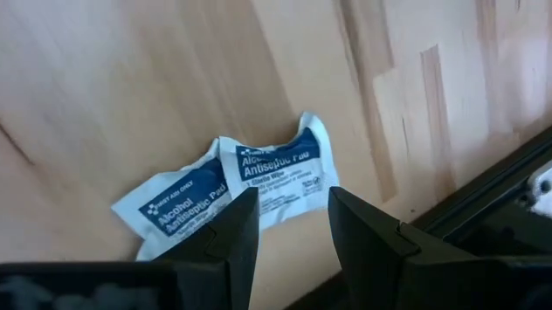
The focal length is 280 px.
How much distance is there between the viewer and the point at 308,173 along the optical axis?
0.431 feet

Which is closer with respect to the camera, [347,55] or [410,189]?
[347,55]

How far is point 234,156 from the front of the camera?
0.12 metres

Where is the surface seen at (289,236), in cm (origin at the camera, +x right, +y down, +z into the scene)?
(0.7, 4.1, 14.5)

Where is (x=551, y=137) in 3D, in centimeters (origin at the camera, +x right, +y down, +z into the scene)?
(18.9, -1.2, 19.4)

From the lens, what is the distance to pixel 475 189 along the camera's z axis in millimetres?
182

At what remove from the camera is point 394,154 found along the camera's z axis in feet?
0.51

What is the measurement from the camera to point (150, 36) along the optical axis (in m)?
0.10

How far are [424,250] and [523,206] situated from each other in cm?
13.2

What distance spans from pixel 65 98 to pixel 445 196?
205 mm

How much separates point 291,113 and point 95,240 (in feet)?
0.31

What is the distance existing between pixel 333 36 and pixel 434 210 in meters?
0.13

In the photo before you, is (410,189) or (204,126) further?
(410,189)

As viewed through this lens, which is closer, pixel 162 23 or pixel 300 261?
pixel 162 23

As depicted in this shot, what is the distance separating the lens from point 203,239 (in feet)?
0.21

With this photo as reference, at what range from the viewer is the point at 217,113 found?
114 mm

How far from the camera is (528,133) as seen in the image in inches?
7.69
